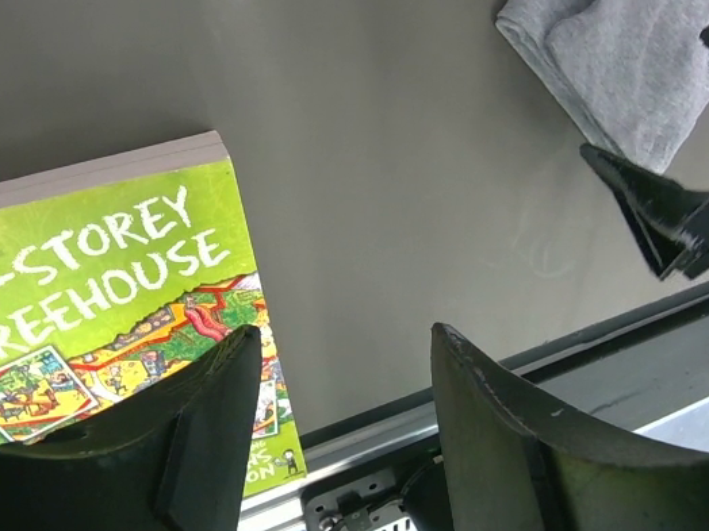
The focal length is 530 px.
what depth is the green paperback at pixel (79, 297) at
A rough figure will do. 201 millimeters
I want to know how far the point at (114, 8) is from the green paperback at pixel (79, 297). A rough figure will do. 106 millimeters
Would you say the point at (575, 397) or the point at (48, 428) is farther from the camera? the point at (575, 397)
